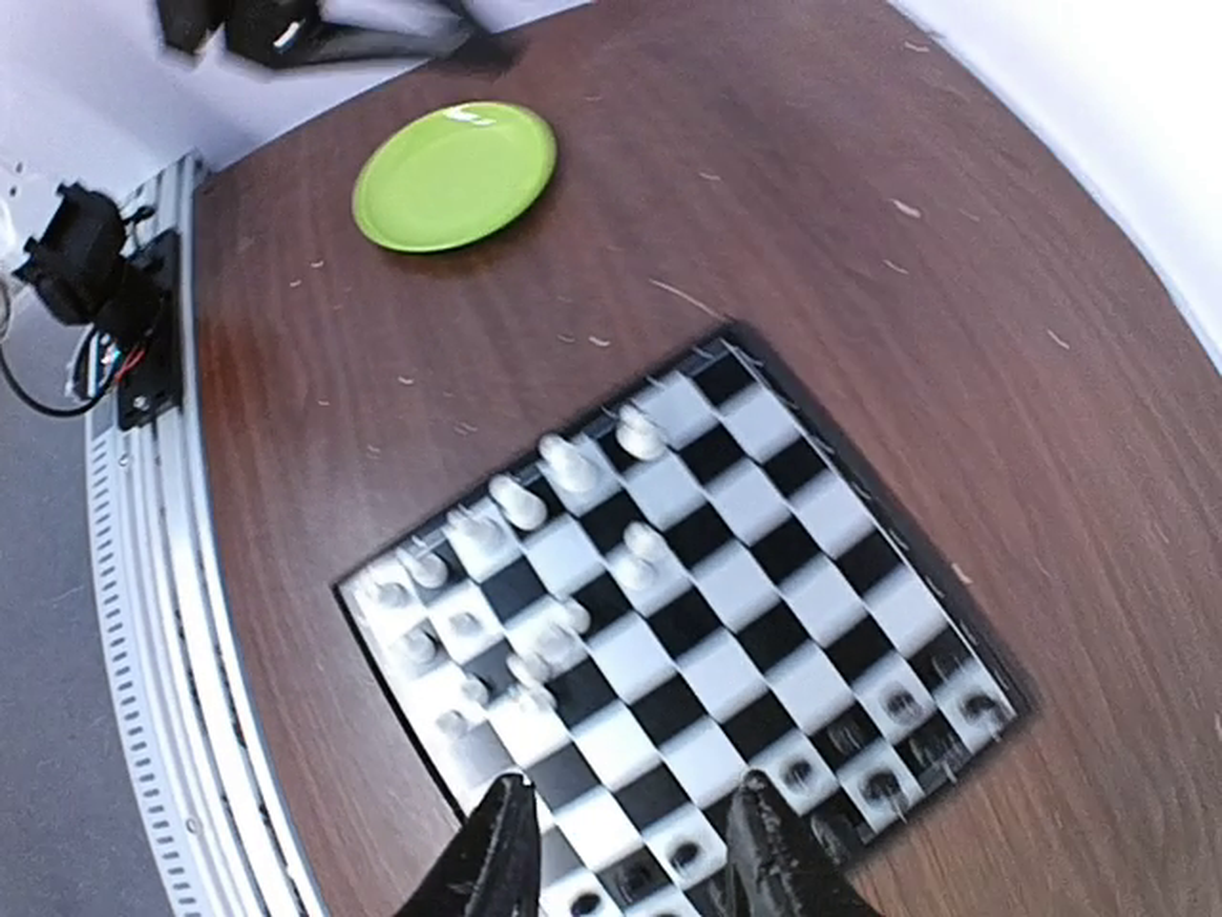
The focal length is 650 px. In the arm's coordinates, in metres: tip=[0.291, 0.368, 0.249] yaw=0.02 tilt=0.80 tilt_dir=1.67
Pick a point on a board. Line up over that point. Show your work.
Board: pixel (799, 640)
Going straight down, the gripper lands at: (669, 732)
Gap right in the picture ≈ 0.065 m
Gap up in the picture ≈ 0.042 m
Picture right, in the arm's axes = (cos(yaw), sin(yaw)) = (cos(0.02), sin(0.02)) = (1.000, 0.020)
Picture up, in the arm's axes = (-sin(yaw), cos(yaw)) = (-0.020, 1.000)
Move = gap right * picture right + gap up * picture up = 0.065 * (1.000, 0.020) + 0.042 * (-0.020, 1.000) = (0.064, 0.043) m
Goal = tip + move = (0.291, 0.368) + (0.064, 0.043) = (0.355, 0.411) m
Distance to move = sqrt(0.064^2 + 0.043^2) = 0.077 m
Lined up to begin with (within 0.02 m)? 0.077 >= 0.02, so no
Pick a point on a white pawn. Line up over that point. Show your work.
White pawn: pixel (520, 505)
Going straight down, the gripper lands at: (669, 732)
Gap right in the picture ≈ -0.074 m
Gap up in the picture ≈ 0.117 m
Picture right, in the arm's axes = (cos(yaw), sin(yaw)) = (cos(0.02), sin(0.02)) = (1.000, 0.020)
Picture up, in the arm's axes = (-sin(yaw), cos(yaw)) = (-0.020, 1.000)
Move = gap right * picture right + gap up * picture up = -0.074 * (1.000, 0.020) + 0.117 * (-0.020, 1.000) = (-0.076, 0.116) m
Goal = tip + move = (0.291, 0.368) + (-0.076, 0.116) = (0.215, 0.484) m
Distance to move = sqrt((-0.076)^2 + 0.116^2) = 0.139 m
Lined up to begin with (within 0.02 m)? 0.139 >= 0.02, so no
